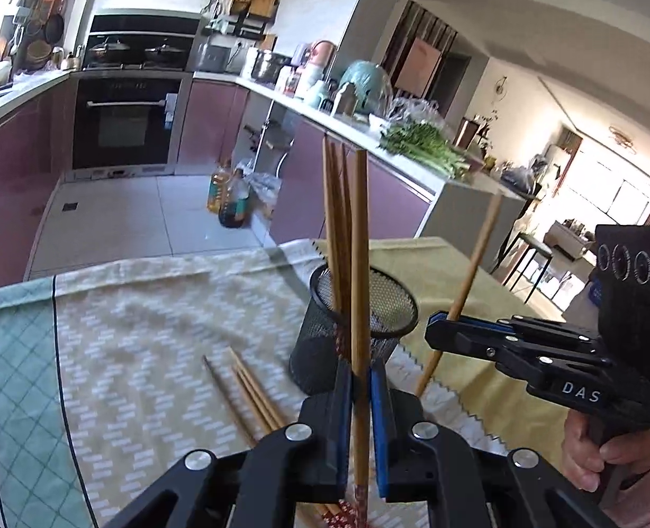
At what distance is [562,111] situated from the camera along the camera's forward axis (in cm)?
475.8

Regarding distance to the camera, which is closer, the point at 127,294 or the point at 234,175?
the point at 127,294

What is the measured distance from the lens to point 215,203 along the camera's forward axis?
74.84 inches

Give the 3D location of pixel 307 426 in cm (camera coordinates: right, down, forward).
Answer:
(-0.5, 4.3, 7.9)

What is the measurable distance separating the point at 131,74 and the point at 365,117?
5.195 ft

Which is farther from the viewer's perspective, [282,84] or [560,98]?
[560,98]

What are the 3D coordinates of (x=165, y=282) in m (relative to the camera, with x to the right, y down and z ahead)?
(-0.170, 0.017, 0.317)

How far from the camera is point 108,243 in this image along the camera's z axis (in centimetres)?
142.3

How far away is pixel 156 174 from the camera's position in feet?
7.039

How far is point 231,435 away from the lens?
215 mm

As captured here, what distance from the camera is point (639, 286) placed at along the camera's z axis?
0.117 metres

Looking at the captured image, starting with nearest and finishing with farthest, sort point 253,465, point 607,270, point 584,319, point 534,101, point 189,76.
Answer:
point 253,465
point 607,270
point 189,76
point 584,319
point 534,101

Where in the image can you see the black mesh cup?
(388, 308)

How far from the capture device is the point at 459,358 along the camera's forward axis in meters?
0.359

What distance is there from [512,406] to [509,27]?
4007 mm

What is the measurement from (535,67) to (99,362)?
500.7 cm

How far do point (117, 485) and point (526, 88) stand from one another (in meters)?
6.193

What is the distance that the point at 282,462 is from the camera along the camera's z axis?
0.065 metres
